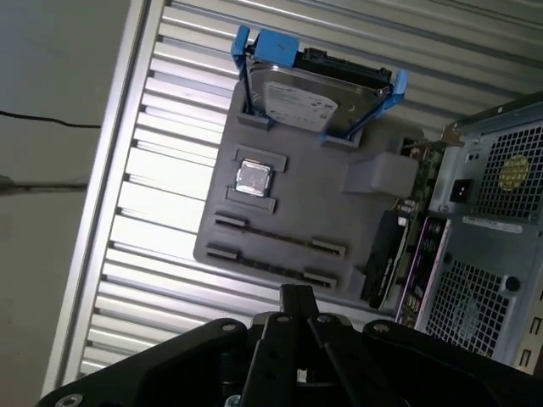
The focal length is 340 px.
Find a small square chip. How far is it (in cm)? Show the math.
Pixel: (253, 178)
Edge pixels: (236, 174), (269, 182)
Span in the image = √((269 − 236)² + (182 − 174)²) = 34 px
True span ≈ 3.5 cm
Distance = focal length × true span / span in the image = 340 × 3.5 / 34 = 35.0 cm
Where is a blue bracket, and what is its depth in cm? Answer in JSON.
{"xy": [395, 92], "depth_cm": 21.2}
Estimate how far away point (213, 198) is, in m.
0.367
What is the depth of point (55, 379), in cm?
38.2
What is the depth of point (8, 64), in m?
1.115
